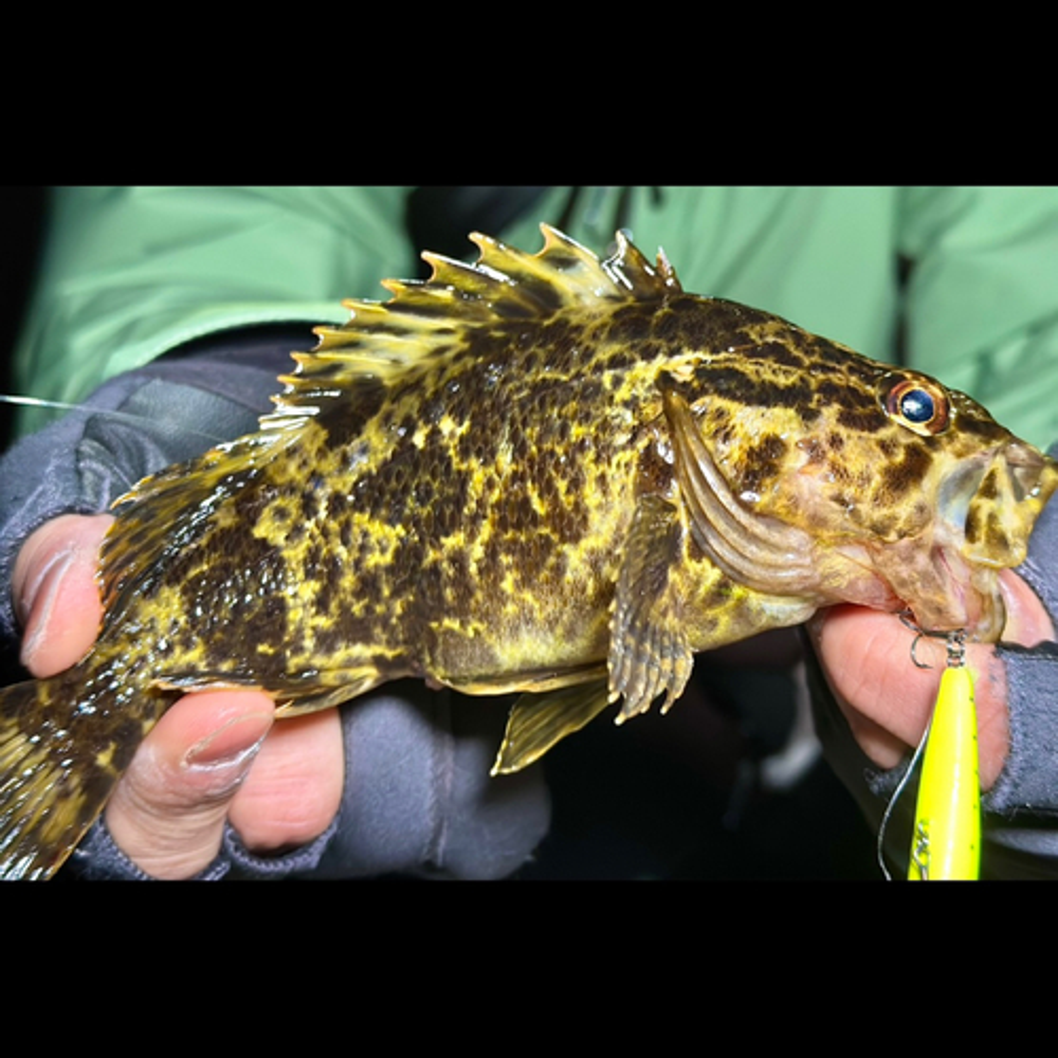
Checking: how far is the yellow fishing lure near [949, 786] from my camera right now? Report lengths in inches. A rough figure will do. 9 in
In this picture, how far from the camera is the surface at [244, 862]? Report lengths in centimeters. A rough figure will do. 31 cm
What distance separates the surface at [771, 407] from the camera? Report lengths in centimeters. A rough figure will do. 24 cm
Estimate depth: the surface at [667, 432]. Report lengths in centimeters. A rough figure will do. 24 cm
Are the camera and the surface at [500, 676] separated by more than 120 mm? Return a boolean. true
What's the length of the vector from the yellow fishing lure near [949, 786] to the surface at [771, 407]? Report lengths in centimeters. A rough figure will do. 8 cm
